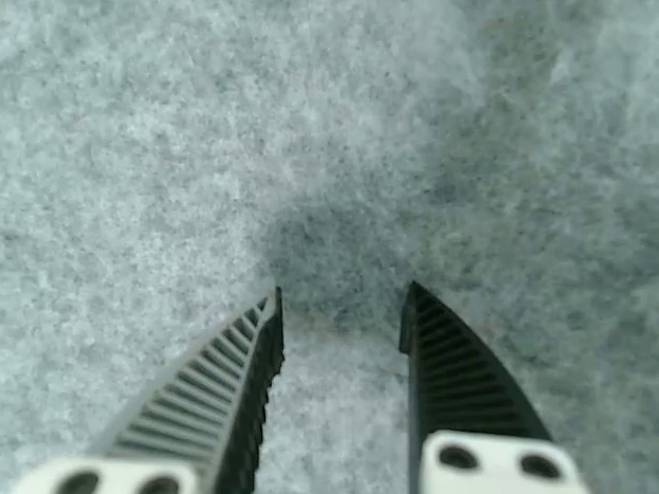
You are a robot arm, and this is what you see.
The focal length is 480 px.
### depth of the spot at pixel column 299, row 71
11.3 centimeters

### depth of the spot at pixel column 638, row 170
10.9 centimeters

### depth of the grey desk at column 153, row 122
11.8 centimeters

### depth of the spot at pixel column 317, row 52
11.2 centimeters

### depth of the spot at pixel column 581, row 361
11.9 centimeters

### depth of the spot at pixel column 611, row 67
10.6 centimeters

